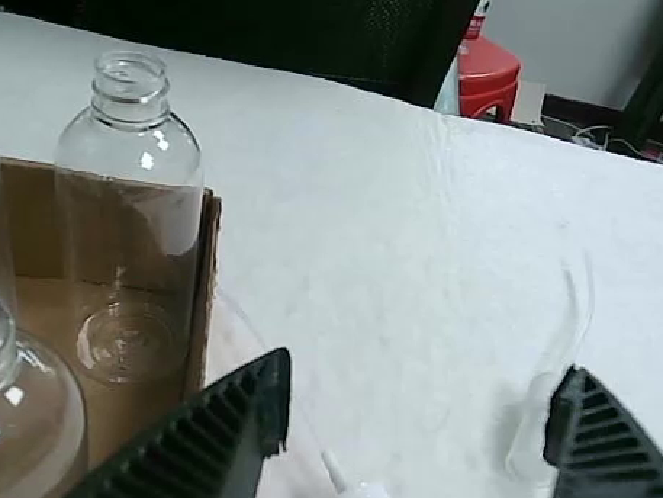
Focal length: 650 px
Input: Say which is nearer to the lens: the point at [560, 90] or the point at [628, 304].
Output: The point at [628, 304] sits closer.
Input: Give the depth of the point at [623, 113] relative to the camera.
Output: 1837 mm, roughly.
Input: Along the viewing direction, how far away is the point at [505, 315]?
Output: It's about 296 mm away.
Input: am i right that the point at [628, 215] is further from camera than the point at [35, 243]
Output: Yes.
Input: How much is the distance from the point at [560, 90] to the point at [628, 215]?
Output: 1641 mm or so.
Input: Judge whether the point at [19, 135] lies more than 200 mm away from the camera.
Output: Yes.
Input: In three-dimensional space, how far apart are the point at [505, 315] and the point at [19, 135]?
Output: Close to 249 mm.
